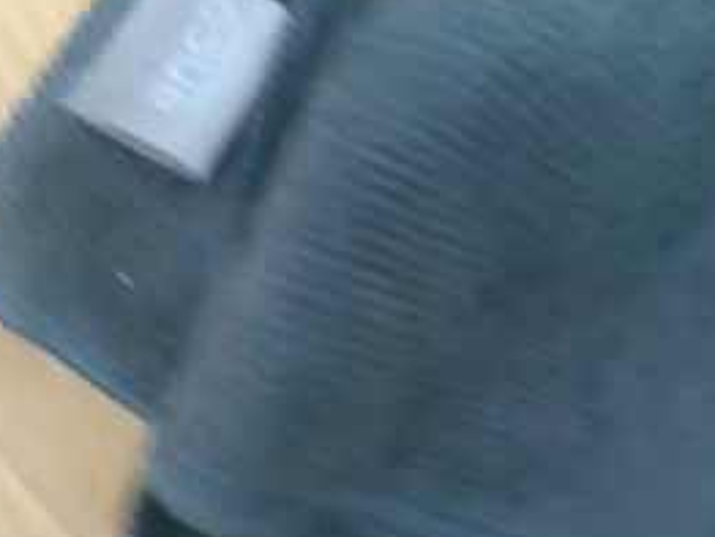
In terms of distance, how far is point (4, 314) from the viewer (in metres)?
0.162

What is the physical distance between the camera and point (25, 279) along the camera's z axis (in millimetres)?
163

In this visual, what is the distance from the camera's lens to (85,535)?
0.509 feet

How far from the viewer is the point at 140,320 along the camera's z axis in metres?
0.163

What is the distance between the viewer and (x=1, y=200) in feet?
0.546

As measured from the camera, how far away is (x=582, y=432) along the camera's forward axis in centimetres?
15.1

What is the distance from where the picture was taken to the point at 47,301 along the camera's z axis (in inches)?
6.41

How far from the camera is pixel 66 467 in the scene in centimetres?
15.8
